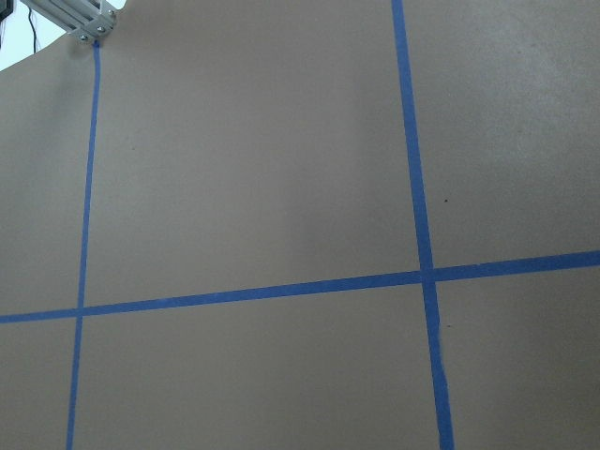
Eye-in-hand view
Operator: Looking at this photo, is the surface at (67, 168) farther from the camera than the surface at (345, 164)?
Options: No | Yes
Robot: Yes
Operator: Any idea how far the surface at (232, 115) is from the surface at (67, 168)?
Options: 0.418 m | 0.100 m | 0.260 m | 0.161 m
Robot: 0.260 m
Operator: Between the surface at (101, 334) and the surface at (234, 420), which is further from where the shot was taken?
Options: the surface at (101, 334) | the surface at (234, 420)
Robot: the surface at (101, 334)
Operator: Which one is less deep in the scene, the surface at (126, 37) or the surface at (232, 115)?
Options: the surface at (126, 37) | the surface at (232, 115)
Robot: the surface at (232, 115)
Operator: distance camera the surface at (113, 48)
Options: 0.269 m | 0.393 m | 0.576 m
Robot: 0.576 m
